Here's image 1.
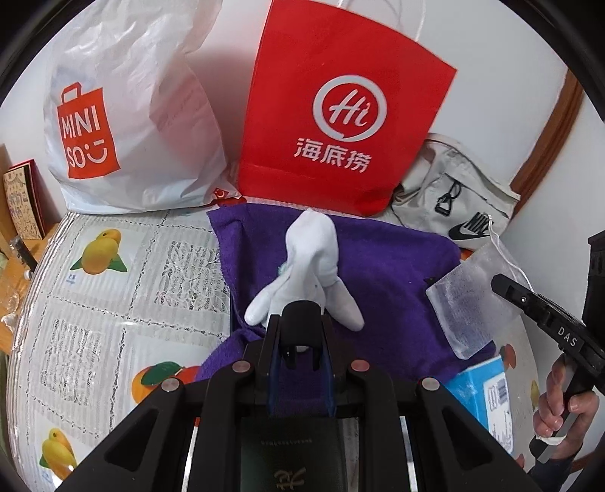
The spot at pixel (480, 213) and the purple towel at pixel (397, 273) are 23.1 cm apart.
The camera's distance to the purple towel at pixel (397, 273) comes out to 29.5 cm.
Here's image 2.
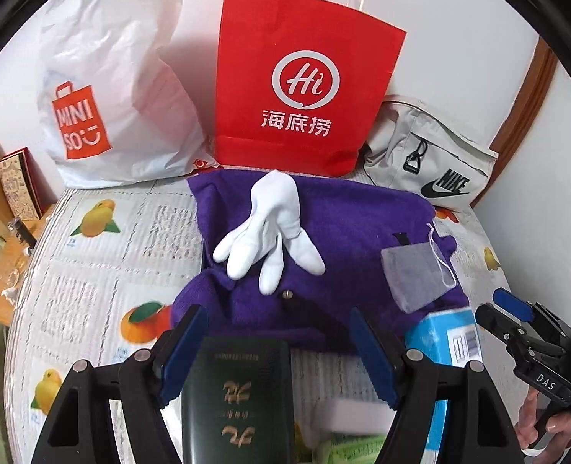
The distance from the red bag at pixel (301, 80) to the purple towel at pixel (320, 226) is 19.5 cm.
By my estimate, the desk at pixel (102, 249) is 22.4 cm from the camera.
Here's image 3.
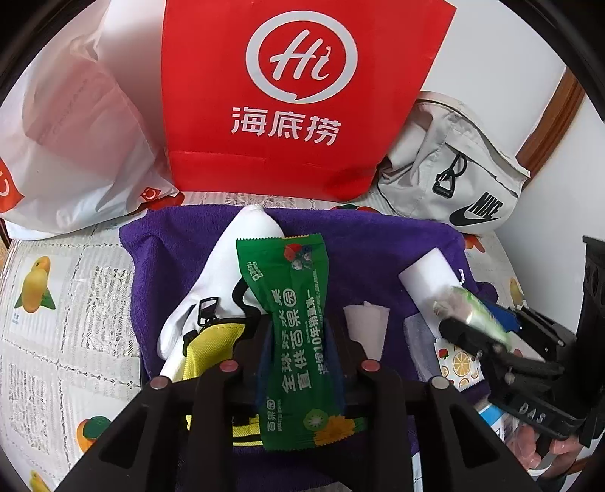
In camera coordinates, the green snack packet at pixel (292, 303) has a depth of 12.5 cm.
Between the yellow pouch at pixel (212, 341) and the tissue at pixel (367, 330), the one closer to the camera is the yellow pouch.
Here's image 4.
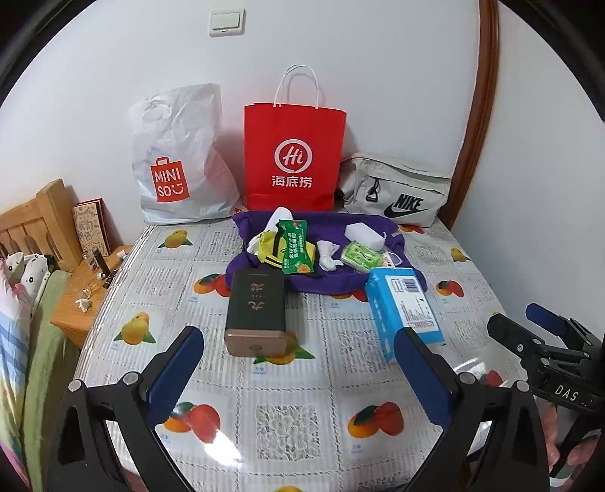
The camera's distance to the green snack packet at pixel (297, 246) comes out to 43.7 cm.
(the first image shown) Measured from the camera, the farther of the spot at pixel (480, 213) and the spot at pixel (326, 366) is the spot at pixel (480, 213).
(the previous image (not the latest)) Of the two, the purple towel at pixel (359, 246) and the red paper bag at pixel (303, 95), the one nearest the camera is the red paper bag.
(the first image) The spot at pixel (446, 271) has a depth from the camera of 31.2 cm.
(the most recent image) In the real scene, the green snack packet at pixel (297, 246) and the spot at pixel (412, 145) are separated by 53.1 cm, point to point.
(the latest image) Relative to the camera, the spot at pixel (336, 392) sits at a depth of 28.1 cm.
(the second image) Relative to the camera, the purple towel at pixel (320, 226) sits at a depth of 31.1 cm.
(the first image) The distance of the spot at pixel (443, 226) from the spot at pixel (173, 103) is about 42.6 cm.
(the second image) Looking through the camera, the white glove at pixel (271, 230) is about 23.2 cm away.
